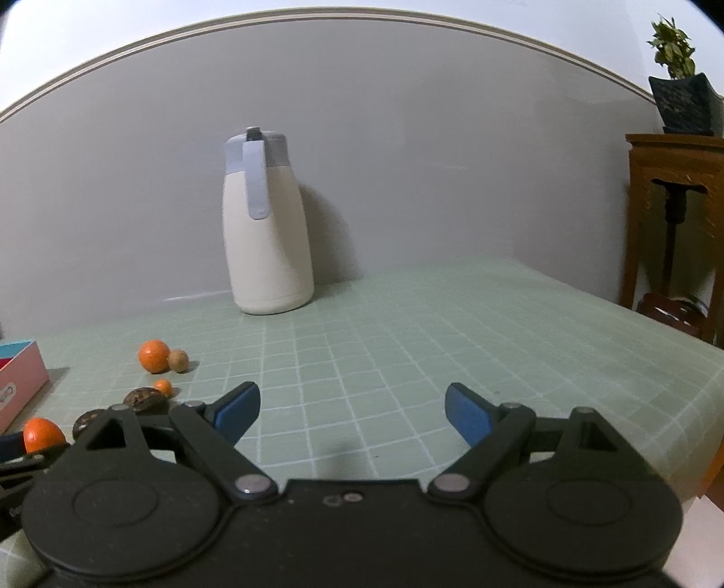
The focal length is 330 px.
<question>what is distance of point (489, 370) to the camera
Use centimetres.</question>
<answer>roughly 29.8 centimetres</answer>
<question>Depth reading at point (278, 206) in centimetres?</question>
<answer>roughly 45.1 centimetres</answer>
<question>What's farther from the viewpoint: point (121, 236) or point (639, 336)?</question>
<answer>point (121, 236)</answer>
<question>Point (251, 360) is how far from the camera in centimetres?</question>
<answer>roughly 36.1 centimetres</answer>
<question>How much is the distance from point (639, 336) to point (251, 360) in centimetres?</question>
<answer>roughly 47.2 centimetres</answer>
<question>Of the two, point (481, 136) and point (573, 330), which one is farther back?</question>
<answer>point (481, 136)</answer>
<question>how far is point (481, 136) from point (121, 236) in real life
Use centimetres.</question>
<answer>roughly 75.1 centimetres</answer>
